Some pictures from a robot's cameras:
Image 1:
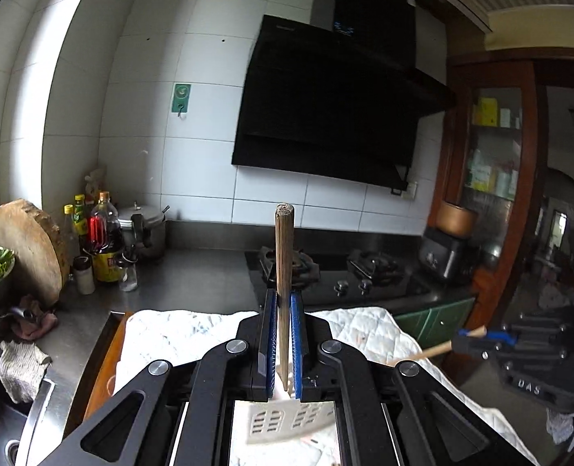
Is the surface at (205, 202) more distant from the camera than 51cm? Yes
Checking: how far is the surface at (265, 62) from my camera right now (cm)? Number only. 79.5
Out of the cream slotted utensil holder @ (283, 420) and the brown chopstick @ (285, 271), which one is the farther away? cream slotted utensil holder
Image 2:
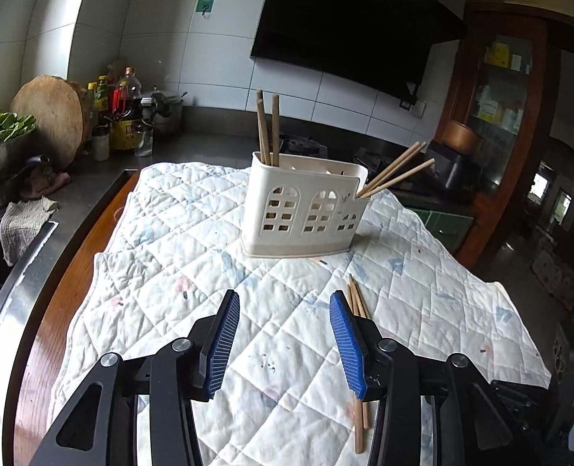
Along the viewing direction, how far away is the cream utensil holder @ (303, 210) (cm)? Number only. 34.9
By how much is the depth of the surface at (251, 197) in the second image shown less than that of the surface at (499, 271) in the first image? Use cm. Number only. 57.0
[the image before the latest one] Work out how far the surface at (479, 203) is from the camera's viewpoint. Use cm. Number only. 110.3
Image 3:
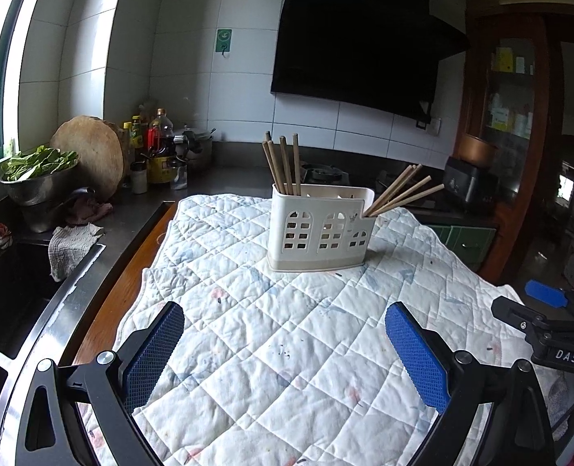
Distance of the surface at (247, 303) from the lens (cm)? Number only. 36.4
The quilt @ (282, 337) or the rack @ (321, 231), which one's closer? quilt
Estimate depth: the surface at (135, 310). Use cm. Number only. 31.1
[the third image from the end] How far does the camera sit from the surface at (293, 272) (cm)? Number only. 91.9
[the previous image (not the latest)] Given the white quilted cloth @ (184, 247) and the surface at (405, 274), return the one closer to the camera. white quilted cloth @ (184, 247)
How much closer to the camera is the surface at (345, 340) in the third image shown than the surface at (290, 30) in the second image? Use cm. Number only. 50.0
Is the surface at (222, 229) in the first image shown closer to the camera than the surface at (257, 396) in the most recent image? No
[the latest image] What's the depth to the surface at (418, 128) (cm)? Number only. 124.5
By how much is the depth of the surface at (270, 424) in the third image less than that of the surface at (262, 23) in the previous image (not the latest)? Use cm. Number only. 57.3
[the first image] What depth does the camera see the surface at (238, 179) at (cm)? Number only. 106.0
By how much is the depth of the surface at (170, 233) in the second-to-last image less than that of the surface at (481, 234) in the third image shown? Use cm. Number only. 61.3
